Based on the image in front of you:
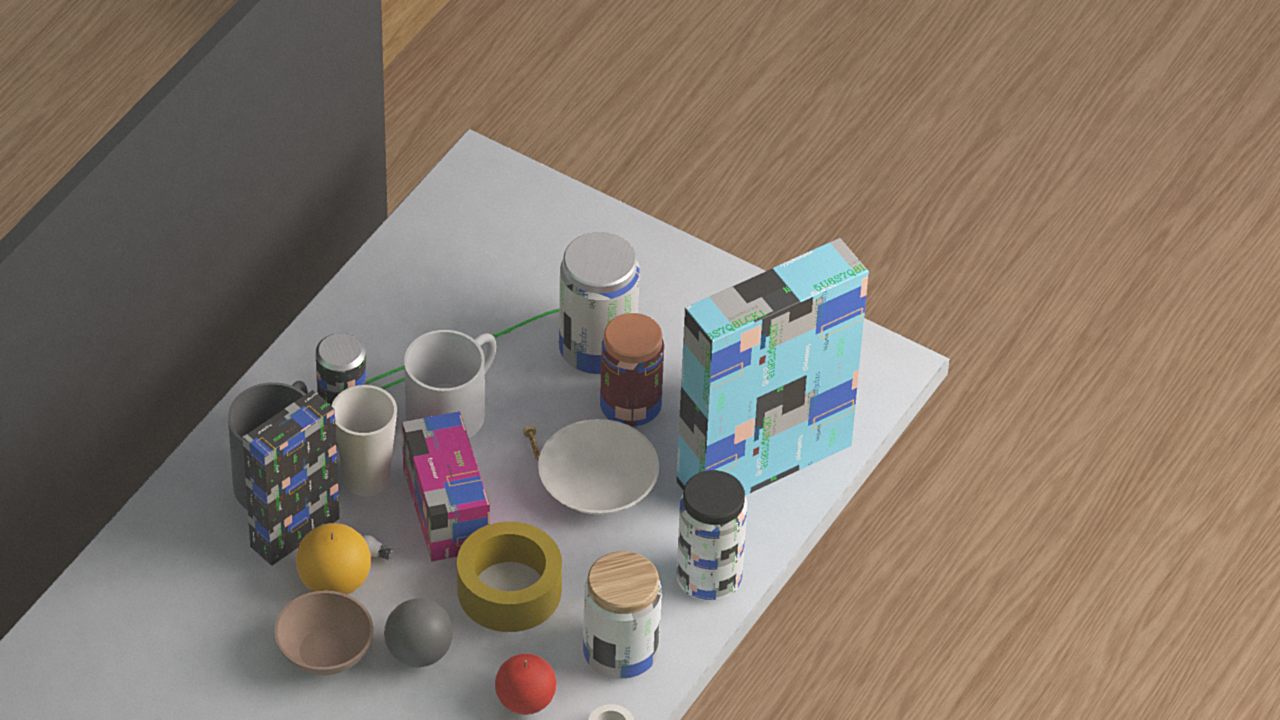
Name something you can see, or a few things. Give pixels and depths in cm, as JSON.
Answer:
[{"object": "jar", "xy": [594, 294], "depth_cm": 471.2}, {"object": "ball", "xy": [418, 632], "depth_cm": 449.6}]

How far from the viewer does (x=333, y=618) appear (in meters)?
4.57

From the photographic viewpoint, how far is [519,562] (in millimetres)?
4638

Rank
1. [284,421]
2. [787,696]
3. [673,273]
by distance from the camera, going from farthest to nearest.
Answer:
1. [787,696]
2. [673,273]
3. [284,421]

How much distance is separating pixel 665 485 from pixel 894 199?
1.39m

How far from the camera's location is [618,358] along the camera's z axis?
15.362 feet

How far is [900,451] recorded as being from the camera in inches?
225.53

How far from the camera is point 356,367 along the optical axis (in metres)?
4.64

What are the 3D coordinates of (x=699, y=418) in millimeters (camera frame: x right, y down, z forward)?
(62, 61, 4585)

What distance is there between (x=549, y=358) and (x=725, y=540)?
39.6 centimetres

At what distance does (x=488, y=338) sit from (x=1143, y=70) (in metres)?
1.73

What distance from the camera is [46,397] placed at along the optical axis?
4.70 meters

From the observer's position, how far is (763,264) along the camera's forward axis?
5936 mm

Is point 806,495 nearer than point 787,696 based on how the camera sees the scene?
Yes

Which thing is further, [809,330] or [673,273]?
[673,273]

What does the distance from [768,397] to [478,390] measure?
0.33 metres

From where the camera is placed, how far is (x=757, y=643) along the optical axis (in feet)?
18.11

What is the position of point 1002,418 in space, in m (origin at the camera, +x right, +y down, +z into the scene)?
(0.476, 0.077, 5.769)
